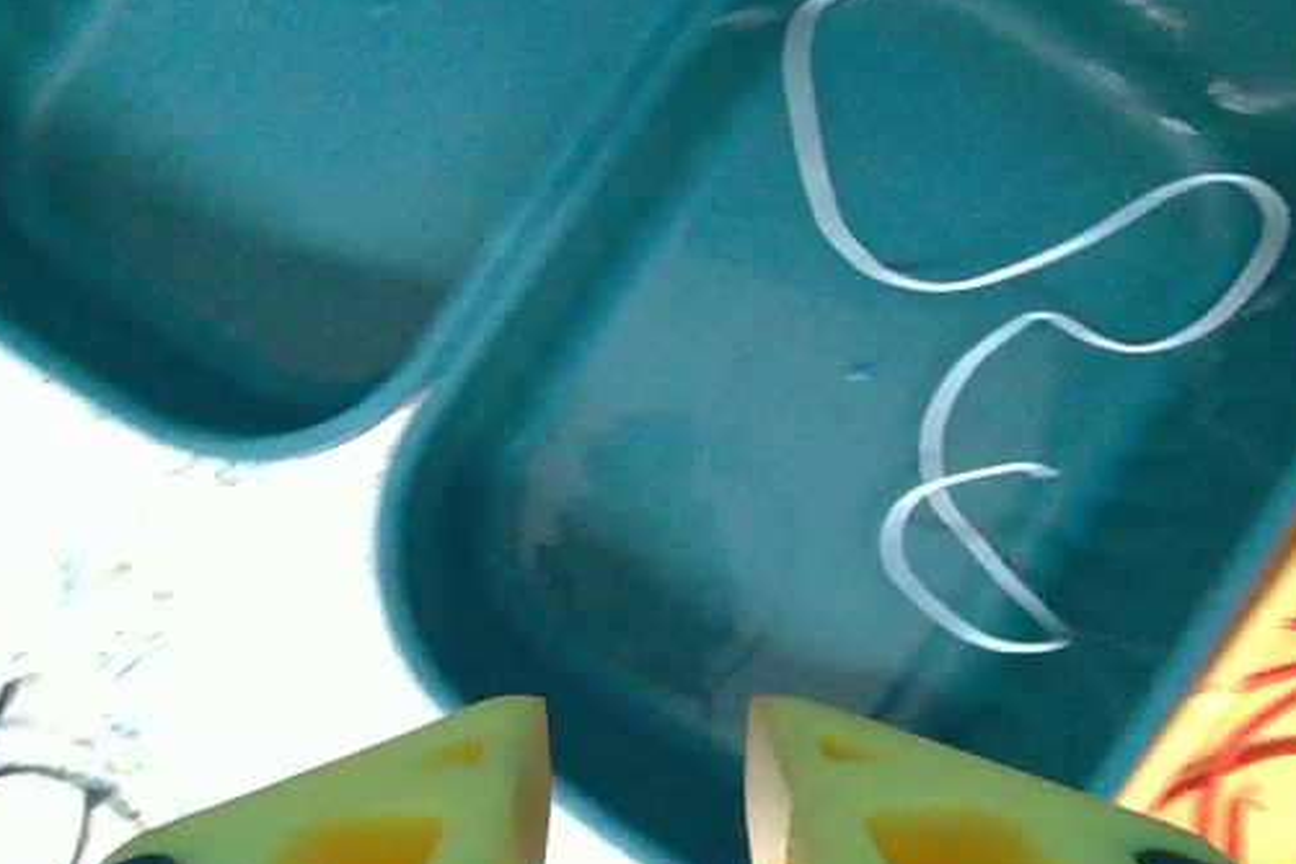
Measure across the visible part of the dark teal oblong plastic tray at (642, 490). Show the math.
Real size ≈ 16.2 cm
Edge pixels: (603, 152), (1248, 590)
Apparent size = √((1248 − 603)² + (590 − 152)²) = 780 px
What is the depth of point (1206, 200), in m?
0.275
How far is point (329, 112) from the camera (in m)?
0.280
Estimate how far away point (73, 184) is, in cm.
27.7
